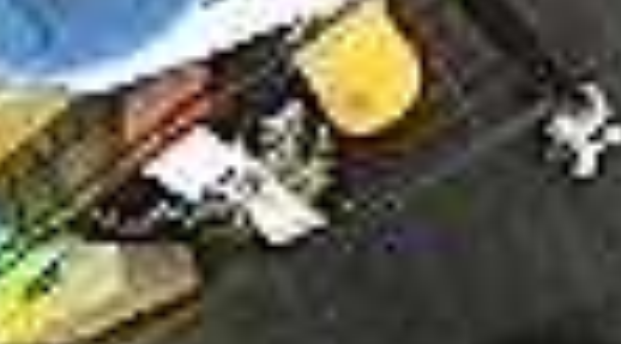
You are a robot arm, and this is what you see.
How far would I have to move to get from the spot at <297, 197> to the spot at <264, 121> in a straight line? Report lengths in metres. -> Approximately 0.128 meters.
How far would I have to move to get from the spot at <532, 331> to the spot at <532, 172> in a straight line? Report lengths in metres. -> Approximately 0.190 meters.
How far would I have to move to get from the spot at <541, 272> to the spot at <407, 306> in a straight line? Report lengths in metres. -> Approximately 0.169 meters.
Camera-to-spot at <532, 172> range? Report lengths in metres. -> The spot at <532, 172> sits about 0.921 meters away.
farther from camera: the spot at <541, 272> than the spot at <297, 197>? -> Yes.
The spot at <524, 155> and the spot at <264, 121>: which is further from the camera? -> The spot at <524, 155>.
